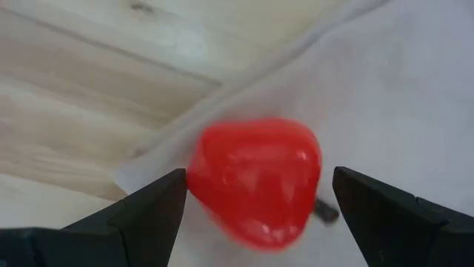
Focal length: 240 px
**Question:** Measured only along the gripper's pointing direction, how far away from the fingertips is the pale cloth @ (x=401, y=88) (centimeters)? Round it.
**Answer:** 5 centimetres

**Question:** The pale cloth: left or right of the hand?
**Answer:** Right

**Question:** Does the robot need to move its hand up or down, as its camera sees things, to point at the pale cloth?
**Answer:** Up

**Question:** fingertips to the big red fruit under 3 centimetres?
**Answer:** Yep

